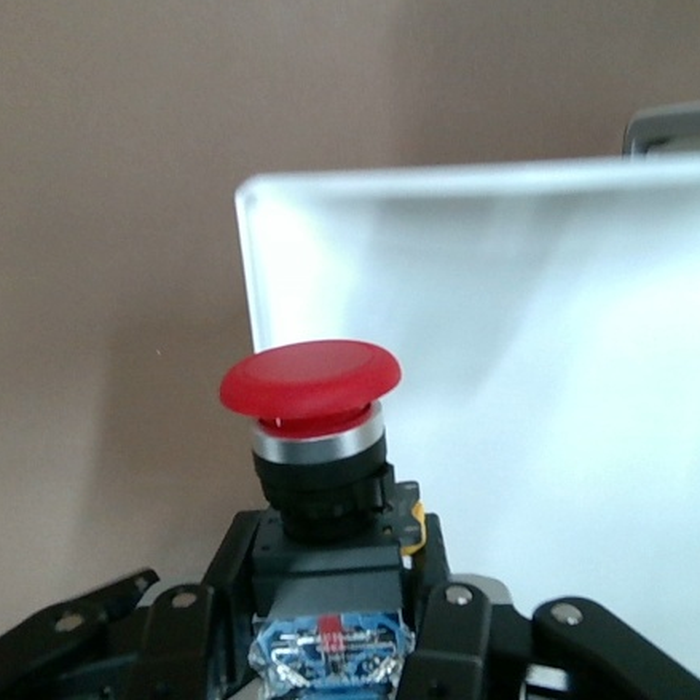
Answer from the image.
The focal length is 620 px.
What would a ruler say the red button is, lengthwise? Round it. about 4 cm
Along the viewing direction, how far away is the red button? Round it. about 13 cm
